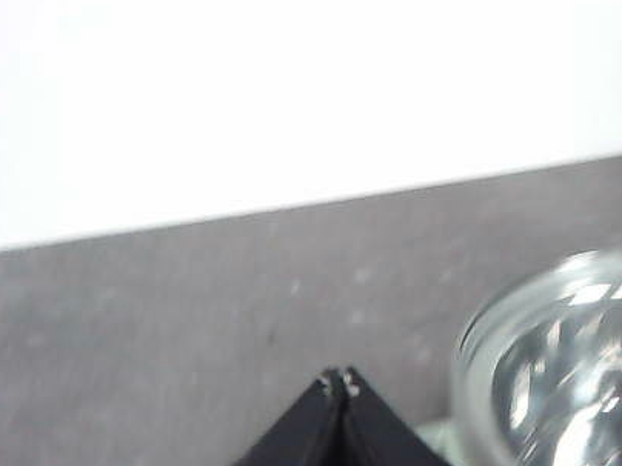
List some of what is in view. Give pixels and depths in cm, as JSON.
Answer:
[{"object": "lid", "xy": [605, 372], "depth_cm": 37.4}]

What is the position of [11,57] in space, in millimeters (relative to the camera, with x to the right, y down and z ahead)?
(-300, -176, 724)

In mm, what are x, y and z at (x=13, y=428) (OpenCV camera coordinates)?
(-220, 145, 527)

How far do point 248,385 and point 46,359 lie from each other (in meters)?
0.190

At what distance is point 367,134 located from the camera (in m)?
0.818

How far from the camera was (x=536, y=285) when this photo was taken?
361mm

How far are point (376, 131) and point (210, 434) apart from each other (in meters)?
0.442

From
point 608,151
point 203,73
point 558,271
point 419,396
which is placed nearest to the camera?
point 558,271

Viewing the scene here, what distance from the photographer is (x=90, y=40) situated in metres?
0.728

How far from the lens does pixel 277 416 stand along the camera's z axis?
1.641 feet

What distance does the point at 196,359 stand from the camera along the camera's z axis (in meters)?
0.576

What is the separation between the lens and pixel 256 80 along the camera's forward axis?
0.773 metres

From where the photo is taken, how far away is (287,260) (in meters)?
0.707

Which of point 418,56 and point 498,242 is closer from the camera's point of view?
point 498,242

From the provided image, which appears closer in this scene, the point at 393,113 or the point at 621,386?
the point at 621,386

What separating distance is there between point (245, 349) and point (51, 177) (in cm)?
34.7

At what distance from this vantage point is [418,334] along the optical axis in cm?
56.4

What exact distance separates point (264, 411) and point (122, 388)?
0.123 meters
